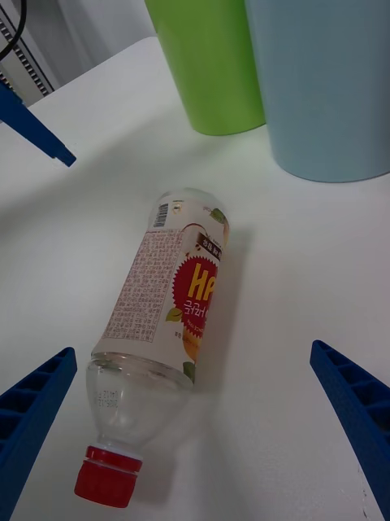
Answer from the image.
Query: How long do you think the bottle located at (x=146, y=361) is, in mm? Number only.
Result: 209
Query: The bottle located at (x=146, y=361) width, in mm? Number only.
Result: 59
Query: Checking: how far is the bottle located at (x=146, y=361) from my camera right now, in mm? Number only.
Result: 179
